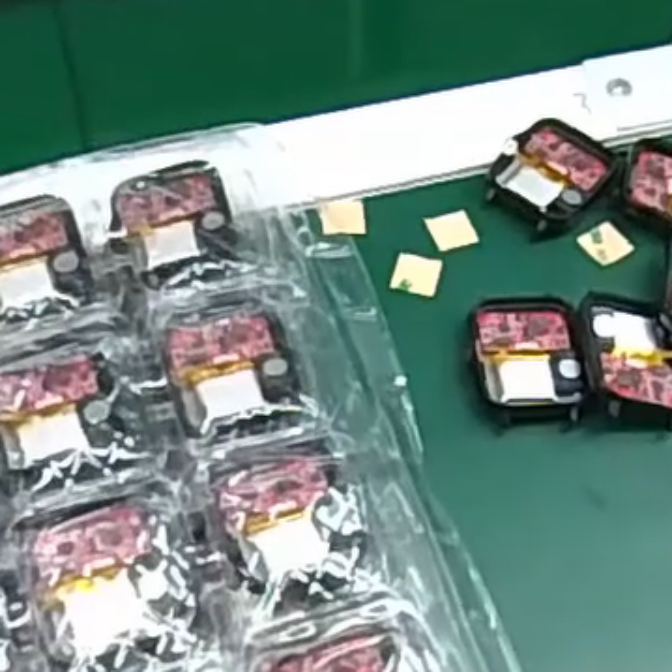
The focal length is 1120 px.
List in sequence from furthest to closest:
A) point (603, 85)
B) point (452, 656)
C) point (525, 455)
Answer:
point (603, 85) > point (525, 455) > point (452, 656)

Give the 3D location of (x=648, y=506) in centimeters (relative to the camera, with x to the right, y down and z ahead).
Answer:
(9.7, 5.3, 34.4)

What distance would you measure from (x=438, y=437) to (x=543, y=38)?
19.17 inches

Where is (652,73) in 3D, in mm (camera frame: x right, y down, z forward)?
(126, -104, 437)

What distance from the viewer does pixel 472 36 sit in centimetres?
77.6

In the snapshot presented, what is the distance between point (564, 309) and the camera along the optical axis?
372 mm

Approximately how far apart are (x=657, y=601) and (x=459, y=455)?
0.241ft

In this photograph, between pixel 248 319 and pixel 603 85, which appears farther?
pixel 603 85

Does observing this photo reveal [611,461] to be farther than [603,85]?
No

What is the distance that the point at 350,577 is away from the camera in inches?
11.78

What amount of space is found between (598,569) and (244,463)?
0.11m

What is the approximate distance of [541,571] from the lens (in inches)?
12.97

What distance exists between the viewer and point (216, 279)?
0.35 meters

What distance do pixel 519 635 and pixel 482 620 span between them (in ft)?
0.11

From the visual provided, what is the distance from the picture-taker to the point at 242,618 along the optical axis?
29.4 cm

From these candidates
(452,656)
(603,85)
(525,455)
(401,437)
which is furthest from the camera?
(603,85)

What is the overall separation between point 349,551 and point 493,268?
0.13 meters

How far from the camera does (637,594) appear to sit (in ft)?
1.07

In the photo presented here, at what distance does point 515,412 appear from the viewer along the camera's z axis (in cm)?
35.7

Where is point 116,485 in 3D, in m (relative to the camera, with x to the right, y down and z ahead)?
(-0.060, 0.041, 0.311)

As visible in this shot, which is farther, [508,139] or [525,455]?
[508,139]

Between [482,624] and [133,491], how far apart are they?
10.1 centimetres

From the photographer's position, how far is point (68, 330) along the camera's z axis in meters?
0.34
